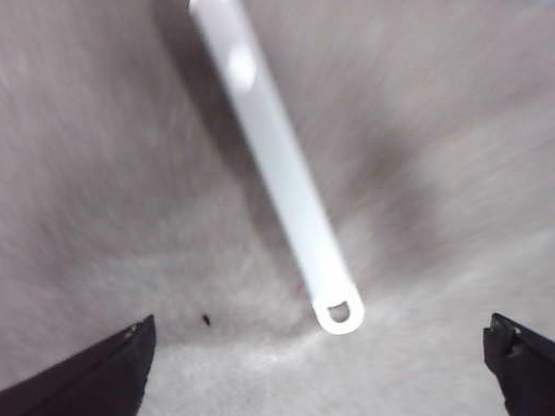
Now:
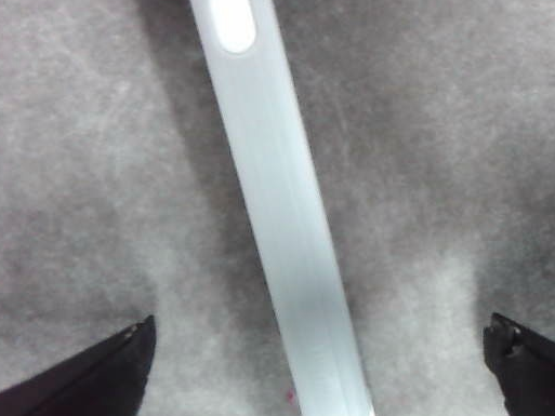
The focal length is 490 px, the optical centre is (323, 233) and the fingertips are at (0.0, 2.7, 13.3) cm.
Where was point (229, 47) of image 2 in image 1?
[242, 90]
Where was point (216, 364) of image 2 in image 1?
[252, 274]
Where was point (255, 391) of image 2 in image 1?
[278, 287]
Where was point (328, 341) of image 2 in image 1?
[320, 242]
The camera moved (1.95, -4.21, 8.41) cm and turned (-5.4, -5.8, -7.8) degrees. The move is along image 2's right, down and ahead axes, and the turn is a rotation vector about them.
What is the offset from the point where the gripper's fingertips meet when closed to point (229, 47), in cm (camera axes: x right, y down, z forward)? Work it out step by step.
Match in image 1: (242, 90)
Lens distortion: small
With the camera's turn undone = (242, 90) rotated by (5.4, 5.8, 7.8) degrees = (314, 33)
Disparity in x = 314 - 229 = 85 px
Pixels from centre = 314 - 323 = -9 px
Depth = (focal length · move right - pixels from centre · move ahead) / disparity = (490 · 1.95 - (-9) · 8.41) / 85 = (955.5 - (-75.69)) / 85 = 1031.19 / 85 = 12.1 cm
Right of the camera = (x - centre x) · depth / focal length = (229 - 323) · 12.1 / 490 = -2.3 cm
Down from the camera = (y - centre y) · depth / focal length = (47 - 233) · 12.1 / 490 = -4.6 cm
From the fingertips = (right, down, depth) - fingertips = (-2.3, -4.6, 12.1) - (0.0, 2.7, 13.3) = (-2.3, -7.3, -1.2) cm
Between the fingers? no
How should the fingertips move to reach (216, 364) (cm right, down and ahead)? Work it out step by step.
Match in image 1: (252, 274)
Lens distortion: small
With the camera's turn undone = (252, 274) rotated by (5.4, 5.8, 7.8) degrees = (300, 221)
Disparity in y = 221 - 364 = -143 px
Pixels from centre = 221 - 233 = -12 px
Depth = (focal length · move down - pixels from centre · move ahead) / disparity = (490 · (-4.21) - (-12) · 8.41) / (-143) = (-2062.9 - (-100.92)) / (-143) = -1961.98 / (-143) = 13.7 cm
Right of the camera = (x - centre x) · depth / focal length = (216 - 323) · 13.7 / 490 = -3.0 cm
Down from the camera = (y - centre y) · depth / focal length = (364 - 233) · 13.7 / 490 = 3.7 cm
From the fingertips = (right, down, depth) - fingertips = (-3.0, 3.7, 13.7) - (0.0, 2.7, 13.3) = (-3.0, 1.0, 0.4) cm
Between the fingers? maybe
